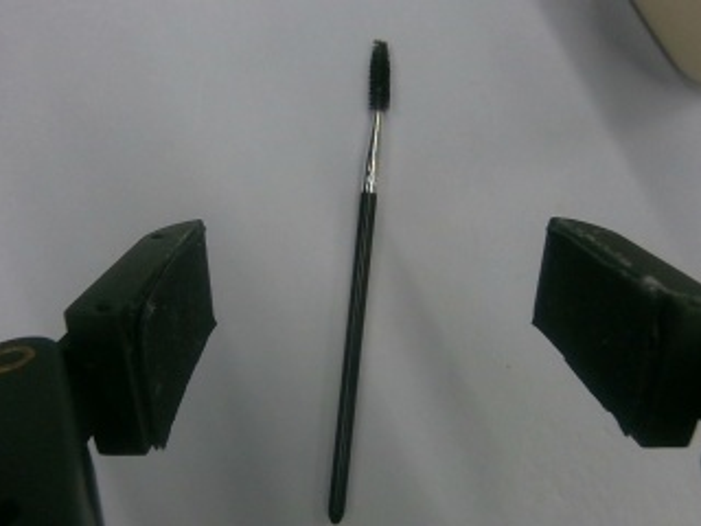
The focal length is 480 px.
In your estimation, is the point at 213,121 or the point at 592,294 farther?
the point at 213,121

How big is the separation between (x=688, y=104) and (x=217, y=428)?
207mm

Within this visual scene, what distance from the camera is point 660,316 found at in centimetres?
7.4

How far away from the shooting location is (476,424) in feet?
0.545

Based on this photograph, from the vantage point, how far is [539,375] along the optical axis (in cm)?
16.8

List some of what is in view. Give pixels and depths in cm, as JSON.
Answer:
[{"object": "brush", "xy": [360, 272], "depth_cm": 16.8}]

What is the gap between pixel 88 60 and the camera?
0.578ft

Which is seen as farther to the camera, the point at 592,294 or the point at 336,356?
the point at 336,356

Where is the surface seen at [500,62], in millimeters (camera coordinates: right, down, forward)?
(56, -74, 177)

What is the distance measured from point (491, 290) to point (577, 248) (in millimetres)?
80

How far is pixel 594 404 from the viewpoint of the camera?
0.548 feet

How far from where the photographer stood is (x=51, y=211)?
0.563 ft

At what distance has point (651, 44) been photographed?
178mm

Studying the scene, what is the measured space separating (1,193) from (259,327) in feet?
0.356

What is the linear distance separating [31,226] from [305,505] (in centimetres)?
14.0

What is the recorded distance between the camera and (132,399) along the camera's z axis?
6.8 centimetres

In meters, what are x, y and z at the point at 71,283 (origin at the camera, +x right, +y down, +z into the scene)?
(-0.101, 0.008, 0.170)
